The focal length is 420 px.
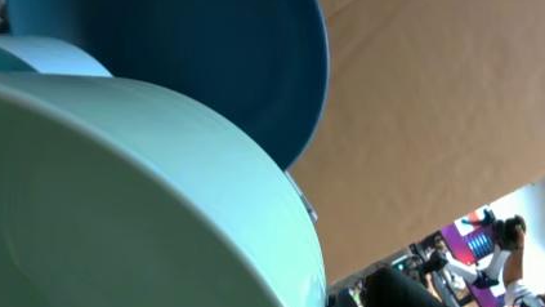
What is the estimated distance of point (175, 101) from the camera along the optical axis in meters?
0.096

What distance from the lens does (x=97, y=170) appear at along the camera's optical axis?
0.394 feet

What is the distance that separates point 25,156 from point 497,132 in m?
0.671

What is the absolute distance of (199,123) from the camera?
0.088 metres

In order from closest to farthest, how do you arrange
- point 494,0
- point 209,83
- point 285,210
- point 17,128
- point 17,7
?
point 285,210 → point 17,128 → point 17,7 → point 209,83 → point 494,0

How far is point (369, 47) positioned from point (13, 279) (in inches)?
21.89

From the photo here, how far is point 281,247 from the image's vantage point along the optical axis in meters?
0.076

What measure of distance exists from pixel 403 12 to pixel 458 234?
2.445 meters

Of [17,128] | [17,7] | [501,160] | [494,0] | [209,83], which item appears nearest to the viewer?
[17,128]

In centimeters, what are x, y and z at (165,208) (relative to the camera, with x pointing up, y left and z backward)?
(-1.5, 2.9, -11.9)

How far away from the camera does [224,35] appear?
28.2 centimetres

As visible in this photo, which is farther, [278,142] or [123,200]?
[278,142]

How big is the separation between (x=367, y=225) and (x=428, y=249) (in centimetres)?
176.2

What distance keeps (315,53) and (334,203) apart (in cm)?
49.1

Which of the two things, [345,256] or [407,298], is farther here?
[407,298]

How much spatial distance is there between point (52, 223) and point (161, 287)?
0.119 feet

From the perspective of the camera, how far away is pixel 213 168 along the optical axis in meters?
0.075

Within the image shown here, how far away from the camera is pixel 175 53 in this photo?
299 millimetres

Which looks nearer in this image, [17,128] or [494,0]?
[17,128]

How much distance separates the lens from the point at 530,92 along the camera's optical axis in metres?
0.606

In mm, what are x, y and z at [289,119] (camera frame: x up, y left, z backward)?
(22, -12, -273)

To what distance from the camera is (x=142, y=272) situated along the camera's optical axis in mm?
130

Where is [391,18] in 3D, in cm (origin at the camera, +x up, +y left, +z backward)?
(19.2, -17.0, -58.6)
